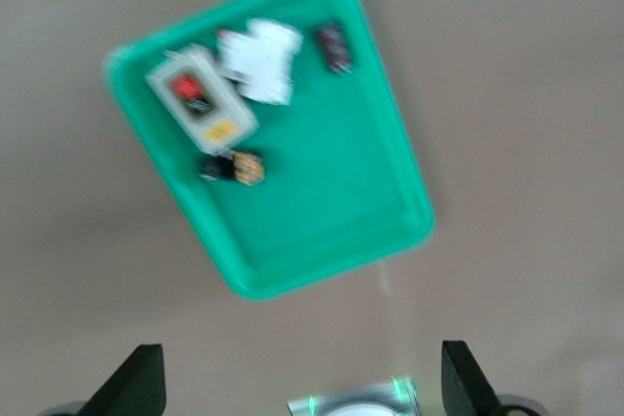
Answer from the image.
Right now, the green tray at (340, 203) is 0.403 metres from the gripper tips.
